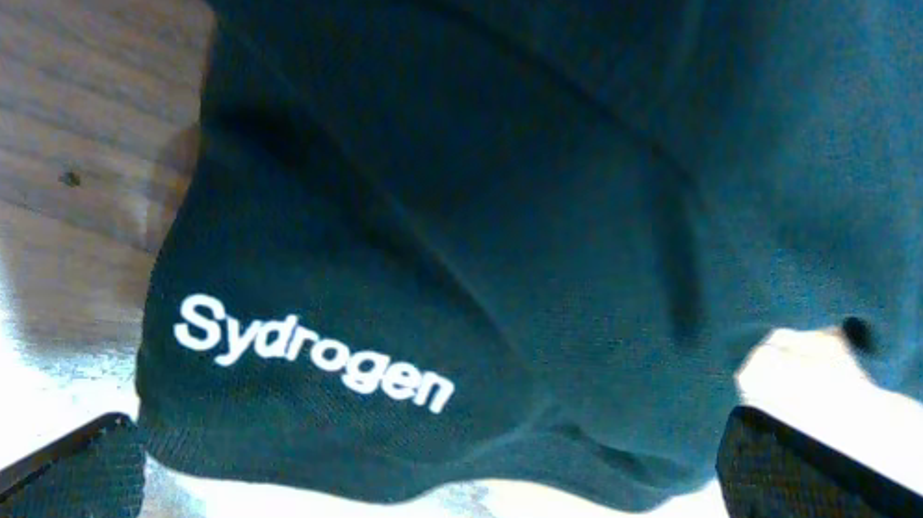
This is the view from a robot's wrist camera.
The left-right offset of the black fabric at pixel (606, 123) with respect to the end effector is four centimetres right.
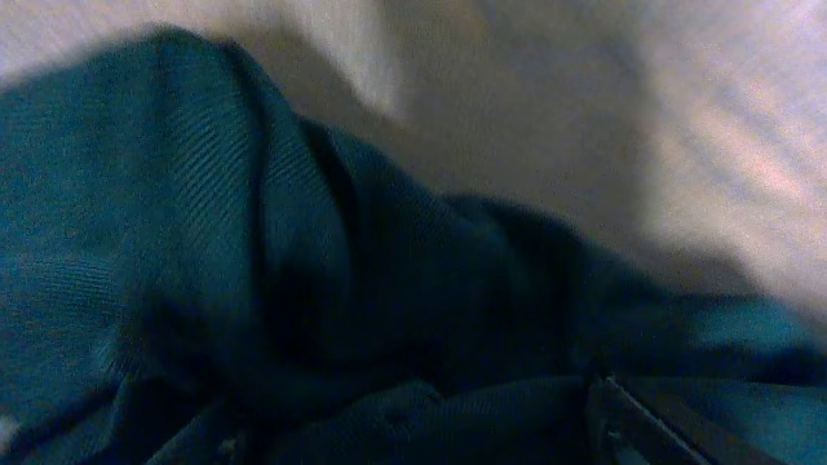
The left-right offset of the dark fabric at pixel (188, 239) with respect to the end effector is five centimetres left.
